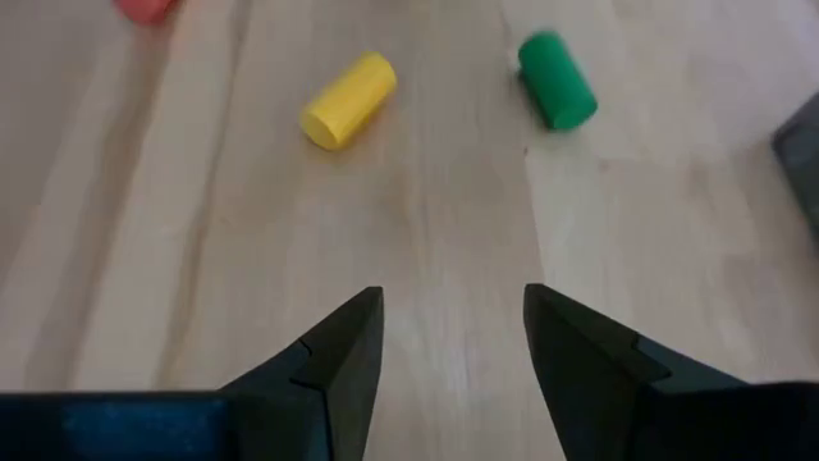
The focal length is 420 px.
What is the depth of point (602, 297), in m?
0.23
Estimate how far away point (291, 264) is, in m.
0.22
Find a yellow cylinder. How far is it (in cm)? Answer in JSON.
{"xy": [337, 114], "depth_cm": 23.5}
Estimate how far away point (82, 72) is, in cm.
26.4
